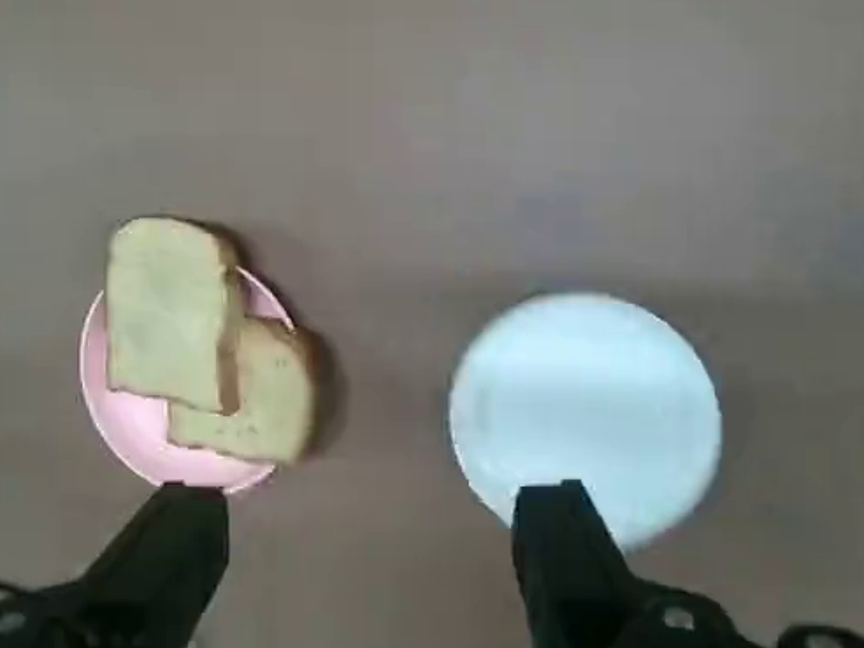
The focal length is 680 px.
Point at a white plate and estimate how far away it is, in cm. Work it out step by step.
Position in the image: (578, 385)
Endpoints: (454, 387), (720, 444)
Span in the image = sqrt((720 - 454)^2 + (444 - 387)^2) = 272 px
Physical span: about 18.7 cm
Depth = focal length * physical span / span in the image = 680 * 18.7 / 272 = 46.8 cm
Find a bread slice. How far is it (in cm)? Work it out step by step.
Position in the image: (172, 285)
Endpoints: (168, 399), (179, 221)
Span in the image = sqrt((179 - 168)^2 + (399 - 221)^2) = 178 px
Physical span: about 13.8 cm
Depth = focal length * physical span / span in the image = 680 * 13.8 / 178 = 52.7 cm
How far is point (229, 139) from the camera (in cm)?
53.5
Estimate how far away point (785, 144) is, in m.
0.447
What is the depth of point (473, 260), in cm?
50.2
